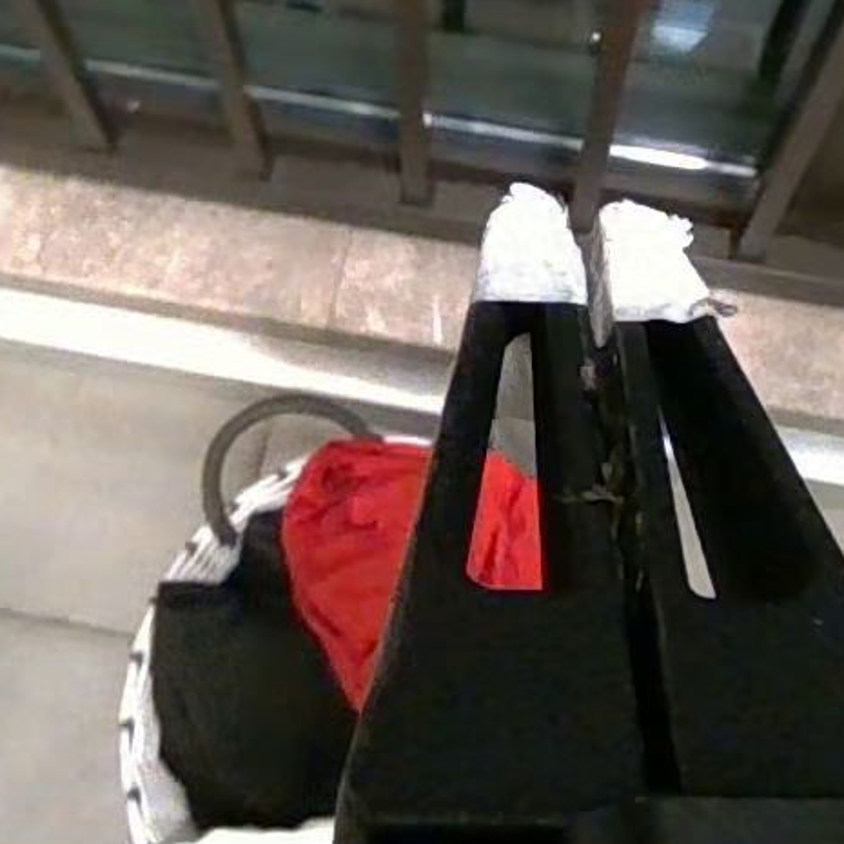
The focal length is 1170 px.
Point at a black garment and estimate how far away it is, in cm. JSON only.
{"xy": [253, 712], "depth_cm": 76.6}
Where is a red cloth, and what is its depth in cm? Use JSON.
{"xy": [351, 512], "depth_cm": 81.2}
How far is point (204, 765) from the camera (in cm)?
75.4
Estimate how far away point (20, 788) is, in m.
1.055
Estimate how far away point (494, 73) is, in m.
0.836
